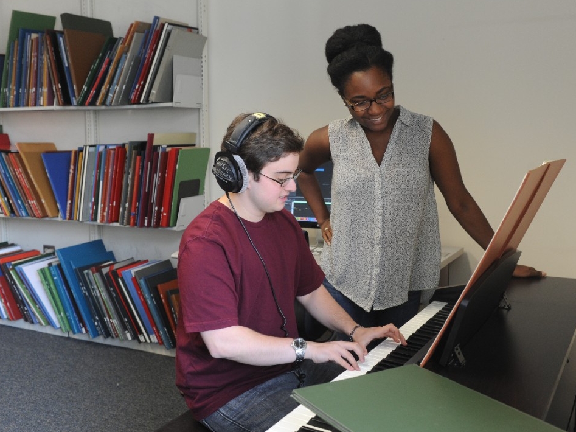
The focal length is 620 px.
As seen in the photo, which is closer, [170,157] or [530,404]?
[530,404]

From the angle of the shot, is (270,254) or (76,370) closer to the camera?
(270,254)

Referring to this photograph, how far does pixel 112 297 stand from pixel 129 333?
0.22m

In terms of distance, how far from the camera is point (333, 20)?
295 centimetres

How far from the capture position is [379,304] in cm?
173

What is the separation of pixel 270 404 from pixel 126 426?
1.32 metres

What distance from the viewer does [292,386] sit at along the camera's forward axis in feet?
4.86

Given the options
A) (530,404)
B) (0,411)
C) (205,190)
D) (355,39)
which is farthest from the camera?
(205,190)

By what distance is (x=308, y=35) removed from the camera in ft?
9.90

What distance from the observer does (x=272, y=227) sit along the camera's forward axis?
1.55m

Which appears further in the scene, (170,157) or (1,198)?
(1,198)

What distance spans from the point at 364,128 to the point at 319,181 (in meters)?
0.95

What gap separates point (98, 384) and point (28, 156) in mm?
1329

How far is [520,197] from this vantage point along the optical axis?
1.12 meters

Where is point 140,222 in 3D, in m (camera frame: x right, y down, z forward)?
(-0.75, 0.04, 3.18)

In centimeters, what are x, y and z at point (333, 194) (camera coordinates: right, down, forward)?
(14, -7, 190)

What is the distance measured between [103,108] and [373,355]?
99.8 inches

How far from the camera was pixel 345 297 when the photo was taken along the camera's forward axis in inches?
70.8

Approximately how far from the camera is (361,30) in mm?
1737

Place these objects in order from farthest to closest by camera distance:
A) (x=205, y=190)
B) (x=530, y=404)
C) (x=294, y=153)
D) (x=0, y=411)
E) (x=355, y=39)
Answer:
1. (x=205, y=190)
2. (x=0, y=411)
3. (x=355, y=39)
4. (x=294, y=153)
5. (x=530, y=404)

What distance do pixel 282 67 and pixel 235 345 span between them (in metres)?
2.05

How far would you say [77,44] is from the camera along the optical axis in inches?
127

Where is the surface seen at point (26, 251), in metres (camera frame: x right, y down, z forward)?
(-1.61, 0.22, 3.88)
